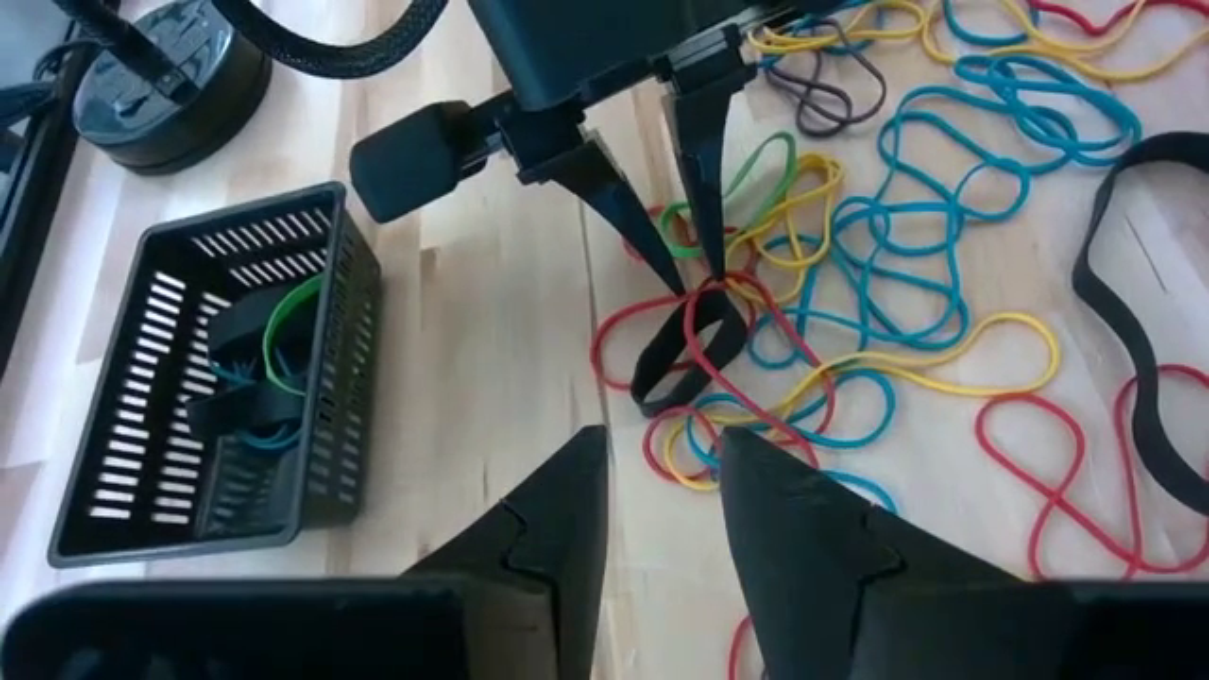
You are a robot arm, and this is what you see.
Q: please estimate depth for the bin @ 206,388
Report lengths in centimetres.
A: 29.7 centimetres
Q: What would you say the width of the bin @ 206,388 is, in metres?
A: 0.111 metres
